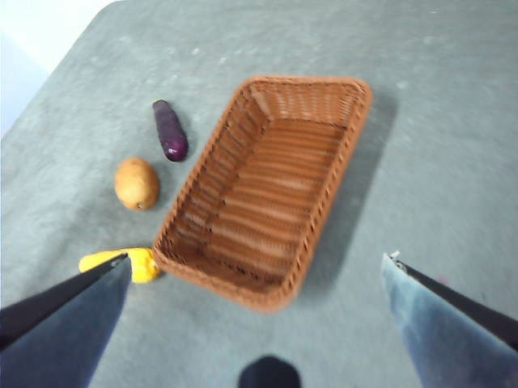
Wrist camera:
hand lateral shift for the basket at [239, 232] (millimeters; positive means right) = -31
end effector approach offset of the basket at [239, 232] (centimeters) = 29.0
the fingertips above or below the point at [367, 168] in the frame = below
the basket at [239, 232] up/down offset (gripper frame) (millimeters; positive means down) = 138
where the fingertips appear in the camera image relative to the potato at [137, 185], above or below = below
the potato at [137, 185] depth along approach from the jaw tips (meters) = 0.357
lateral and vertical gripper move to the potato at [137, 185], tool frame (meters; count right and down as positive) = -0.174, 0.100
